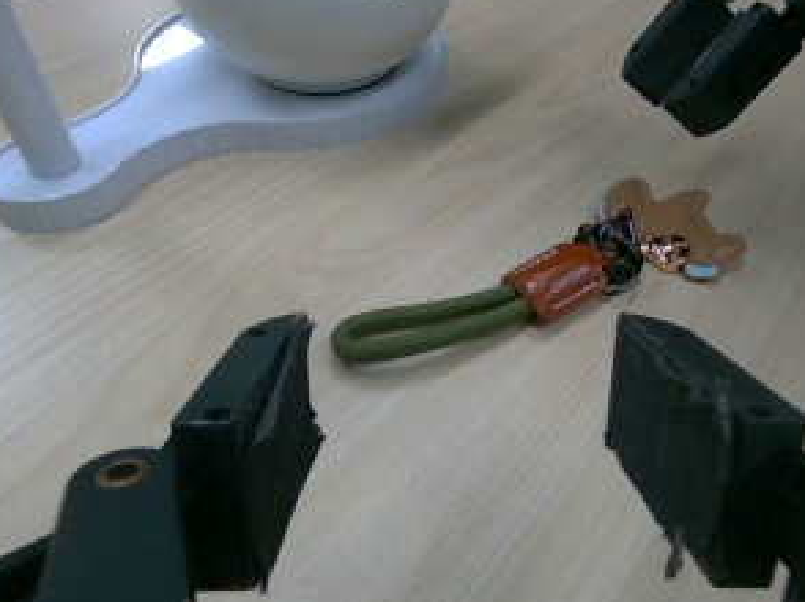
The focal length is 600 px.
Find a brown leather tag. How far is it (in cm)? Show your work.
Pixel: (559, 280)
Opposite edges: (545, 253), (575, 305)
Apparent size = √((575 − 545)² + (305 − 253)²) = 60 px
Actual size ≈ 2.2 cm
Distance from the camera = focal length × actual size / apparent size = 600 × 2.2 / 60 = 22.0 cm
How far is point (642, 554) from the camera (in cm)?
15.7
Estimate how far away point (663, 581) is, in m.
0.152
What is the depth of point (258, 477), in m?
0.074
